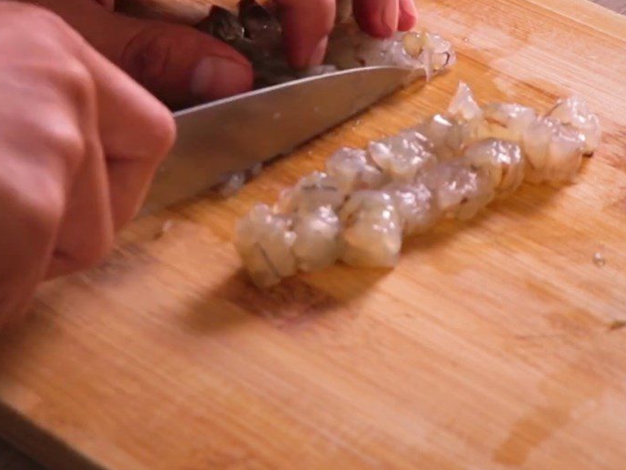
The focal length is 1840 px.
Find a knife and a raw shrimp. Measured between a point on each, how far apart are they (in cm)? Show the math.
Knife: pixel (261, 126), depth ~ 56.0 cm
Raw shrimp: pixel (414, 185), depth ~ 55.1 cm
Gap across the image ~ 5.0 cm
Depth gap = 56.0 - 55.1 = 0.9 cm
Distance = sqrt(gap across the image**2 + depth gap**2) = sqrt(5.0**2 + 0.9**2) = 5.1 cm
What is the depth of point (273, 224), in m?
0.527
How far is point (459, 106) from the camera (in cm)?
58.5
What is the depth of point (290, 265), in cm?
52.7
